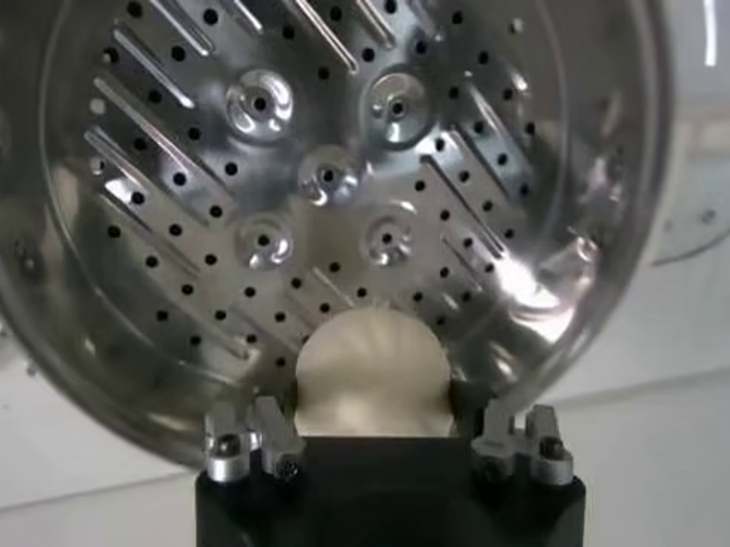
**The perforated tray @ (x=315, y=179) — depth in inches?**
10.6 inches

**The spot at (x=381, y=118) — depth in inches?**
10.3 inches

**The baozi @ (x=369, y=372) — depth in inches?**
8.9 inches

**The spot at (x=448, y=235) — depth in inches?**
11.6 inches

